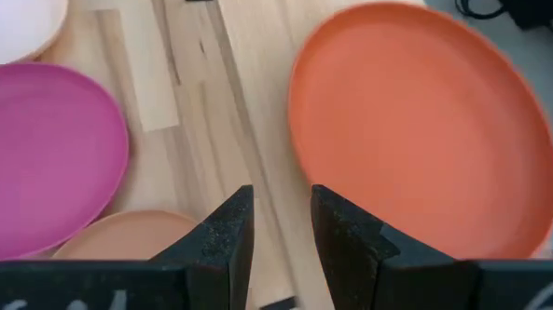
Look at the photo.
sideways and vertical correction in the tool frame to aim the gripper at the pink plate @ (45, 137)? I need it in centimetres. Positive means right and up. (-23.5, -4.9)
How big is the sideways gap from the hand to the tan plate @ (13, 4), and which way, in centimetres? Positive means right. -30.5
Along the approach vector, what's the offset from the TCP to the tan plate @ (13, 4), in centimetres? 30.1
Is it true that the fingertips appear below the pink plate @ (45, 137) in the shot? yes
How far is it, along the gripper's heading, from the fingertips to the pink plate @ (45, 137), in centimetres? 20.4
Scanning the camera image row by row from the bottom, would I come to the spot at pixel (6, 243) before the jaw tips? yes
